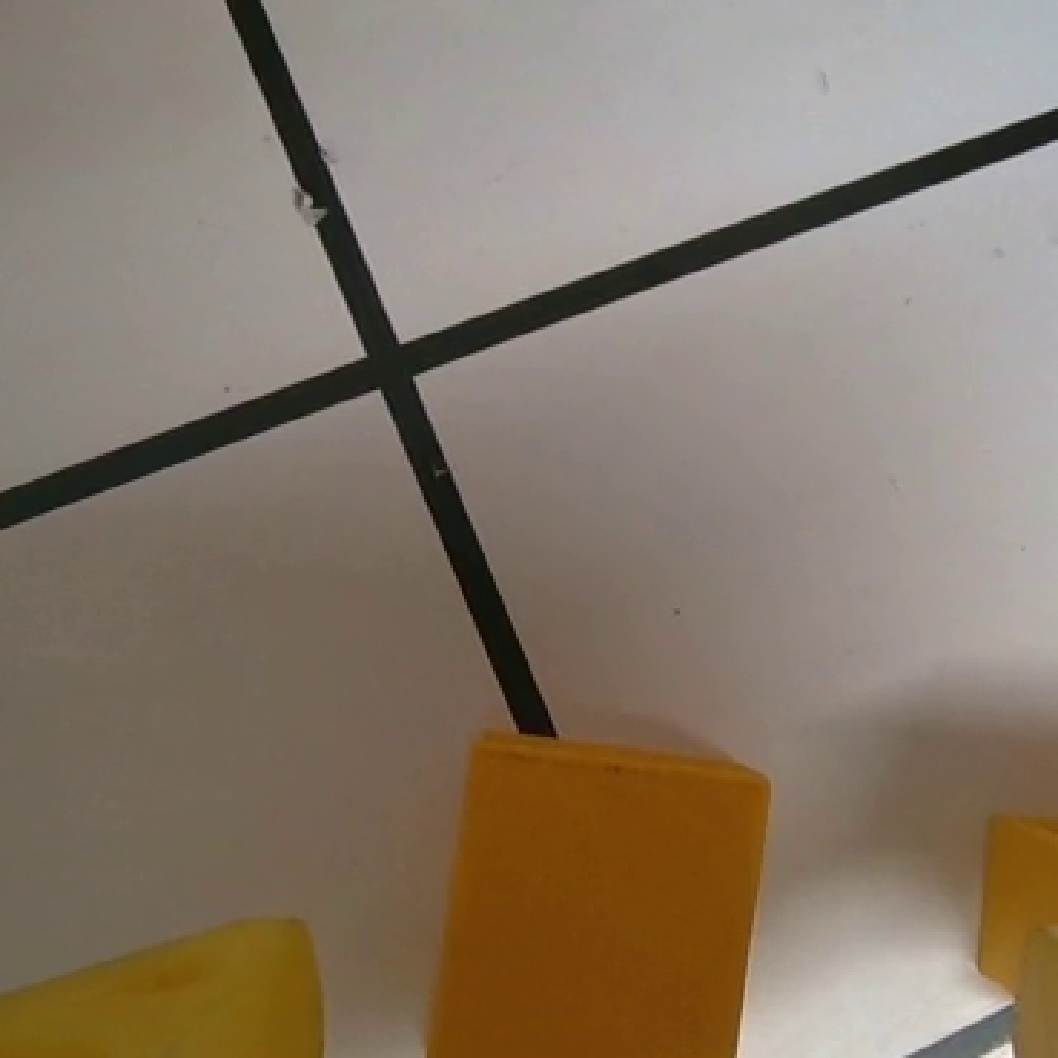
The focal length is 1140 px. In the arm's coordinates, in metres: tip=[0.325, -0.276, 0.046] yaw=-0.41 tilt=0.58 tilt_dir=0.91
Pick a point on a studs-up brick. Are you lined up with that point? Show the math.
Studs-up brick: at (594, 947)
Spot straight below the gripper: (632, 922)
Offset right in the image ≈ -0.003 m
Offset up in the image ≈ -0.003 m
Image right, in the arm's axes = (cos(yaw), sin(yaw)) = (cos(-0.41), sin(-0.41)) = (0.917, -0.399)
Image up, in the arm's axes = (-sin(yaw), cos(yaw)) = (0.399, 0.917)
Move = offset right * image right + offset up * image up = -0.003 * (0.917, -0.399) + (-0.003) * (0.399, 0.917) = (-0.004, -0.002) m
Target = tip + move = (0.325, -0.276) + (-0.004, -0.002) = (0.321, -0.278) m
Length of the move = sqrt((-0.004)^2 + (-0.002)^2) = 0.004 m
Lined up (within 0.02 m)? 0.004 < 0.02, so yes
